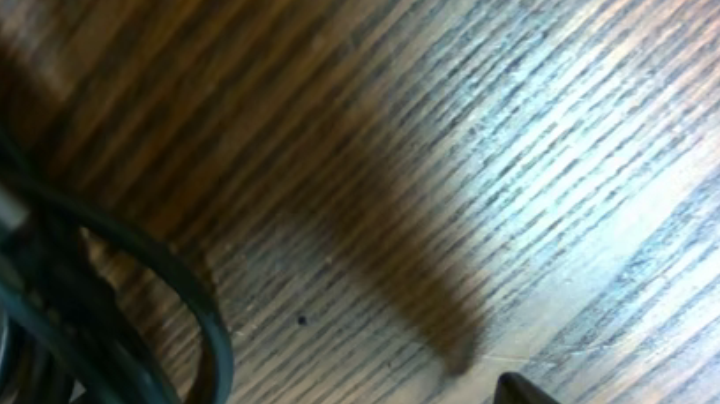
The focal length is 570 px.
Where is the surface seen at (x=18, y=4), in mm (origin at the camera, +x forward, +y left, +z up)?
(63, 39, 23)

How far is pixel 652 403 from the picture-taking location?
0.389 feet

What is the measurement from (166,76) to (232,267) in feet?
0.100

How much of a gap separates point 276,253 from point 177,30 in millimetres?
35

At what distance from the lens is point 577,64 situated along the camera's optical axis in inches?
3.08

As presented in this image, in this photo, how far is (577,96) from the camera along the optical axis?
0.265 ft

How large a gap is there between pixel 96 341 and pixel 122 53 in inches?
1.52

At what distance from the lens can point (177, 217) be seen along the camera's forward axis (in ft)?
0.264

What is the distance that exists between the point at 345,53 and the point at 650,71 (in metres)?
0.042

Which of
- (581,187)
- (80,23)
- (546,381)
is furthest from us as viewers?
(546,381)

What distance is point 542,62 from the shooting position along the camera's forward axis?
0.253 feet

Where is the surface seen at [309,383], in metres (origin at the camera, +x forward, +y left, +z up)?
(0.101, 0.009, -0.032)

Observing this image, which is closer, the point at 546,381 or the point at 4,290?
the point at 4,290

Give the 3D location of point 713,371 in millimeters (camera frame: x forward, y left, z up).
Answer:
(116, -69, -33)

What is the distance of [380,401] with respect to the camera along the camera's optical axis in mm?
106

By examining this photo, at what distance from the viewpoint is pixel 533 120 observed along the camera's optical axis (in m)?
0.082

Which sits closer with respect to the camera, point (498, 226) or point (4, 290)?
point (4, 290)

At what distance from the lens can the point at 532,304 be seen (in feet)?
0.326

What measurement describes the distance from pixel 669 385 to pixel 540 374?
0.028 m

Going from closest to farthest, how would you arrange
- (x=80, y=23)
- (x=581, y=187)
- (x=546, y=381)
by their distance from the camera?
1. (x=80, y=23)
2. (x=581, y=187)
3. (x=546, y=381)

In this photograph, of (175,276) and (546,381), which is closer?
(175,276)

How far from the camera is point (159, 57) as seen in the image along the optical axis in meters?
0.069

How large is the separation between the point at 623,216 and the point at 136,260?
0.076 metres
